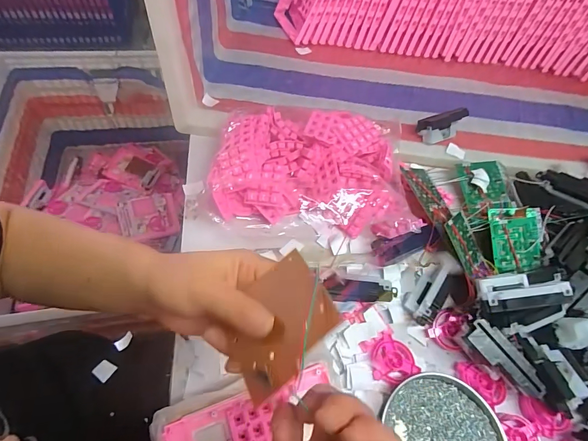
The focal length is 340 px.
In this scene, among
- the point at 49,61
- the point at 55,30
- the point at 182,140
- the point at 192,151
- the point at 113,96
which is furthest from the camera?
the point at 55,30

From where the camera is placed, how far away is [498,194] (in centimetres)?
52.4

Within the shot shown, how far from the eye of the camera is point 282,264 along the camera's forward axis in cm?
23.7

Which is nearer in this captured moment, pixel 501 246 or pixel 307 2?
pixel 501 246

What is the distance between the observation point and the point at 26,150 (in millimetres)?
1083

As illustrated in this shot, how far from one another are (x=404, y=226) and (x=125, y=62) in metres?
1.040

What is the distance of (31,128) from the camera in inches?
43.44

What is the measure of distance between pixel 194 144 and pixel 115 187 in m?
0.667

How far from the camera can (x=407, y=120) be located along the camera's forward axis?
599mm

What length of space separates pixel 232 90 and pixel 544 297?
53.8cm

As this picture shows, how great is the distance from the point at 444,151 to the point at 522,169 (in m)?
0.135

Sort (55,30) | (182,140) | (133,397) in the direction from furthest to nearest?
(55,30)
(182,140)
(133,397)

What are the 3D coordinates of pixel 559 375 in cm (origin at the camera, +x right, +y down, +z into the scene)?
(29.3, 17.2, 37.3)

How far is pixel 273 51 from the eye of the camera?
67.6 centimetres

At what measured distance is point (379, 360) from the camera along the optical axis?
15.44 inches

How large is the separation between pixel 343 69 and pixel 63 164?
43.16 inches

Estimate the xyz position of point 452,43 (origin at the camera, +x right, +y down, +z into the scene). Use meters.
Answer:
(0.319, -0.356, 0.677)

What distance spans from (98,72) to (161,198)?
0.451 m

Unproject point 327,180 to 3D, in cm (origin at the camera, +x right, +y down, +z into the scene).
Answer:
(4.5, -5.5, 45.7)

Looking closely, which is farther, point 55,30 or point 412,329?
point 55,30

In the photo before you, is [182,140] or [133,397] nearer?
[133,397]

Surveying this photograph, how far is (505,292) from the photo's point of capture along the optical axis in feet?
1.243

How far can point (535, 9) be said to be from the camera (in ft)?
2.053
